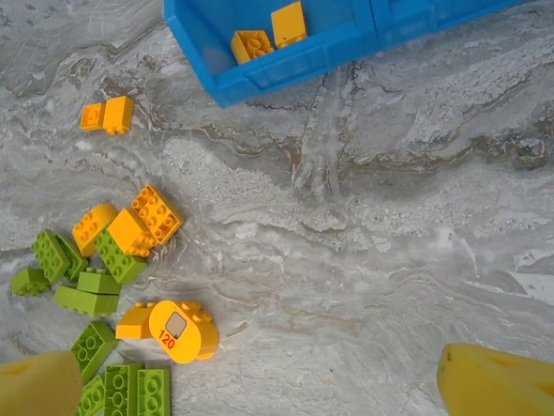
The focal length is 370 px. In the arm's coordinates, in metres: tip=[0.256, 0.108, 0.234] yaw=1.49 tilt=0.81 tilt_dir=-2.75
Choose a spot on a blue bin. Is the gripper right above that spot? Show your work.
Blue bin: pixel (349, 30)
Where the gripper would land: (381, 335)
Error right in the picture ≈ 0.007 m (as if seen from straight overhead; perspective puts the point's pixel left of the landing spot)
Error up in the picture ≈ 0.231 m
Picture right, in the arm's axes = (cos(yaw), sin(yaw)) = (cos(1.49), sin(1.49)) = (0.081, 0.997)
Picture up, in the arm's axes = (-sin(yaw), cos(yaw)) = (-0.997, 0.081)
Move = error right · picture right + error up · picture up = 0.007 · (0.081, 0.997) + 0.231 · (-0.997, 0.081) = (-0.230, 0.026) m
New position = tip + move = (0.256, 0.108) + (-0.230, 0.026) = (0.026, 0.134) m
Distance to move = √((-0.230)² + 0.026²) = 0.231 m
Lined up (within 0.02 m)? 0.231 ≥ 0.02, so no
